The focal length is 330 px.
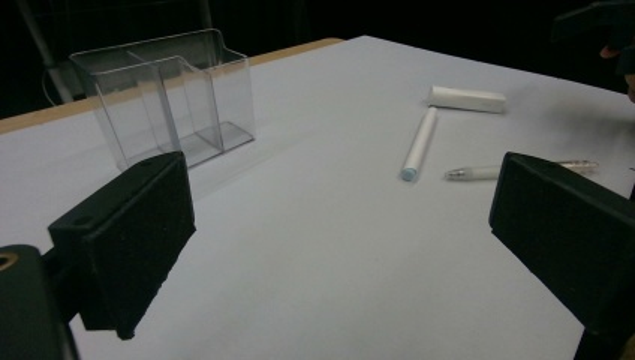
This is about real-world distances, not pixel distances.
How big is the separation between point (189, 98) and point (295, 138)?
0.391ft

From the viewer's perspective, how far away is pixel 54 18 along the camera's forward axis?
1.578 metres

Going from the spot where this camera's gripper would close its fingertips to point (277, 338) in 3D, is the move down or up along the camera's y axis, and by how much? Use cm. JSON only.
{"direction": "down", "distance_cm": 8.5}

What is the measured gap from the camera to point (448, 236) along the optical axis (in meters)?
0.240

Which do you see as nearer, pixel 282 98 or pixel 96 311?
pixel 96 311

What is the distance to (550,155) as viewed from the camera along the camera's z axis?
330 millimetres

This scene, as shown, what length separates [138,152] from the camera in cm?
27.3

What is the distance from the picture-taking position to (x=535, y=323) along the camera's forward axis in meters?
0.186

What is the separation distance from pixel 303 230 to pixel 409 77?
0.365 m

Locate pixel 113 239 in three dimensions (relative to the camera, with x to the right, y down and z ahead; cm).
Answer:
(-3.9, 1.1, 6.1)

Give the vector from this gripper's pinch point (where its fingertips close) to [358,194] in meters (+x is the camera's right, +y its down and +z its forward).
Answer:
(0.025, 0.010, 0.167)

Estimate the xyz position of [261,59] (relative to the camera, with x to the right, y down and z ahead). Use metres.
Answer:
(-0.111, -0.239, 0.641)

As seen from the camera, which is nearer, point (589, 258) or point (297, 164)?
point (589, 258)

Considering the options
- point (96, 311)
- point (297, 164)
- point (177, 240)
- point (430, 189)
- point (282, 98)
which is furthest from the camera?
point (282, 98)

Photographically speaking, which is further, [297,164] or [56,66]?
[56,66]

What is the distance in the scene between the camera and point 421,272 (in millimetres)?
214

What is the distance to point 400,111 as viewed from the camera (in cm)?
41.0

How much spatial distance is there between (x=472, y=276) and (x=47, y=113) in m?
0.550

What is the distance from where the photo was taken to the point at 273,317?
0.188m

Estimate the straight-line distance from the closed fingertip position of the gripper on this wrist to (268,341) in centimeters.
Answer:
11.4

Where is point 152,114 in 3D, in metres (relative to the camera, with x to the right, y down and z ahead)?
(-0.134, -0.053, 0.261)

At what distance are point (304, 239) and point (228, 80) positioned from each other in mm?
160

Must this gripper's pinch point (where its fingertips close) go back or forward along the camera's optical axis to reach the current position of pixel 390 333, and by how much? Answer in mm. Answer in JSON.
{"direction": "forward", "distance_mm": 69}

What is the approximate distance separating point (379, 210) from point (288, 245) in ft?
0.262

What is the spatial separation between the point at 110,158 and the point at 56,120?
13.2 cm

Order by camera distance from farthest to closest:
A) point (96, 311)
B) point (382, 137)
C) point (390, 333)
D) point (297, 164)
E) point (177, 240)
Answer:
point (382, 137) → point (297, 164) → point (390, 333) → point (177, 240) → point (96, 311)

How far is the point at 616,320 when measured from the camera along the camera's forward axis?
0.203ft
